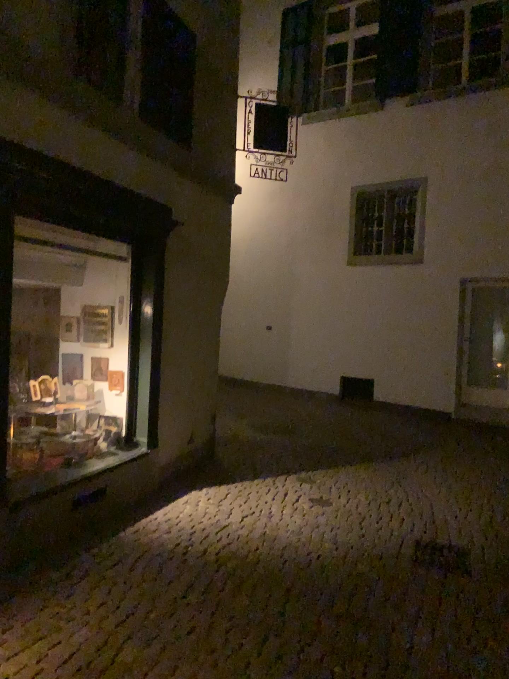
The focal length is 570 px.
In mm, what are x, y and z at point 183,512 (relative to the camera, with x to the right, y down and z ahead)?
(-543, 1384, 4355)

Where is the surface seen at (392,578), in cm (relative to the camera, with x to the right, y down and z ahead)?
(88, 155, 357)

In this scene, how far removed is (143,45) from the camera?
4574mm

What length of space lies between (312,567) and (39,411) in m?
2.27

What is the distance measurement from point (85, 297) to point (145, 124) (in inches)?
59.6

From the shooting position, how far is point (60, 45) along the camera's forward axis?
11.7 feet

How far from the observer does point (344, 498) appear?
4.92 metres

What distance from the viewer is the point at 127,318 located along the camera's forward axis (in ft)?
15.6

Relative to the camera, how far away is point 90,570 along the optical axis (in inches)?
132

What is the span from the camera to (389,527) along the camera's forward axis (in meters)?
4.39

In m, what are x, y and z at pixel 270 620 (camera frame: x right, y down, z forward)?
(0.09, 1.51, 2.96)

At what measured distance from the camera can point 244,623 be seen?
292 cm

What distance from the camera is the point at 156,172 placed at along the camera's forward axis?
478 cm

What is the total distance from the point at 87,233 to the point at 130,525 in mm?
2145

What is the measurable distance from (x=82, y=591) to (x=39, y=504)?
2.19ft

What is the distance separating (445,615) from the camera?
3.16 m

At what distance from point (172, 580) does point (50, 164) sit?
2.56 m

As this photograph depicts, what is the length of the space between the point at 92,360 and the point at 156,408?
0.69 metres
